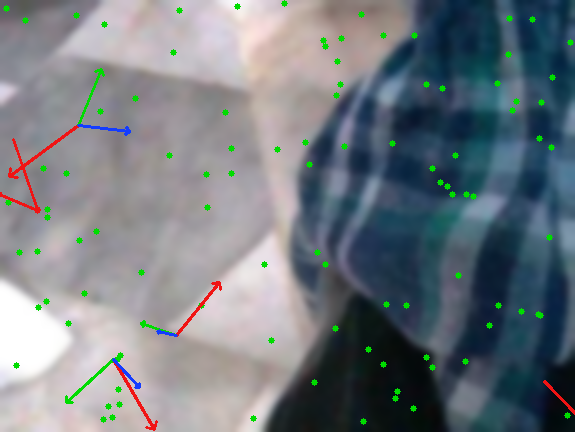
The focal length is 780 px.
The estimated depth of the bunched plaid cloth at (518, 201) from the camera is 6.3cm.
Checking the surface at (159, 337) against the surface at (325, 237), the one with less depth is the surface at (325, 237).
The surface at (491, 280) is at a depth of 6.1cm.
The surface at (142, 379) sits 86.9cm from the camera.
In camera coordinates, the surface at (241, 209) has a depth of 88.6cm.
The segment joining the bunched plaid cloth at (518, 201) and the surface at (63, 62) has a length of 107.4cm.
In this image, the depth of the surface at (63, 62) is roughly 107.0cm.
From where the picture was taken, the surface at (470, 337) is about 6.2cm away.
